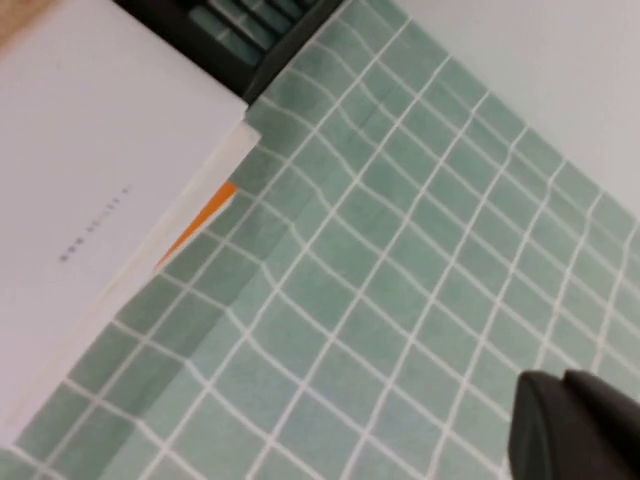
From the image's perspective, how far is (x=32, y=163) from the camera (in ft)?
0.902

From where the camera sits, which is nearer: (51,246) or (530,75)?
(51,246)

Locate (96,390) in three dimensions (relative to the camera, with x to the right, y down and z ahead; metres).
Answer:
(-0.109, 0.072, 0.308)

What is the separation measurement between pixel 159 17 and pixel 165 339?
0.172 meters

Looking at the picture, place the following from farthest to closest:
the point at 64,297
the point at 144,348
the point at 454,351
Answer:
the point at 454,351 > the point at 144,348 > the point at 64,297

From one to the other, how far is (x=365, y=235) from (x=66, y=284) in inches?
8.71

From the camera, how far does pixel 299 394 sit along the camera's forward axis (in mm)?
358

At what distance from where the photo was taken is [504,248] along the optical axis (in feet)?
1.596

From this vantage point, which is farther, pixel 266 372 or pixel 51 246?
pixel 266 372

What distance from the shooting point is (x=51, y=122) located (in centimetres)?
28.6

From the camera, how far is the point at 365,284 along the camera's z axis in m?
0.411

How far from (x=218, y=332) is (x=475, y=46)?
346mm

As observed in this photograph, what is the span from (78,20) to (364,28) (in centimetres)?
26.3

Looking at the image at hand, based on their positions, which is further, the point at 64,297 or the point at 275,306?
the point at 275,306

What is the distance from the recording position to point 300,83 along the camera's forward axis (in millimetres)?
451

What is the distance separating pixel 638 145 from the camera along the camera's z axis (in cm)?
52.2

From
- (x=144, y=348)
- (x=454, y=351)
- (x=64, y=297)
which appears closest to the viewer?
(x=64, y=297)

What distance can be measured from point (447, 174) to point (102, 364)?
30.5 cm

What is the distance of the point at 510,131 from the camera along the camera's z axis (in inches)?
21.44

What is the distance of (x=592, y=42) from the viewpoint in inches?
18.79

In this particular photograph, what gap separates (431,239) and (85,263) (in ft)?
0.875

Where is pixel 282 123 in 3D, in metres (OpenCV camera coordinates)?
(-0.021, -0.088, 0.428)

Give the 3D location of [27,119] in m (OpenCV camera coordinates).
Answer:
(-0.131, -0.059, 0.281)
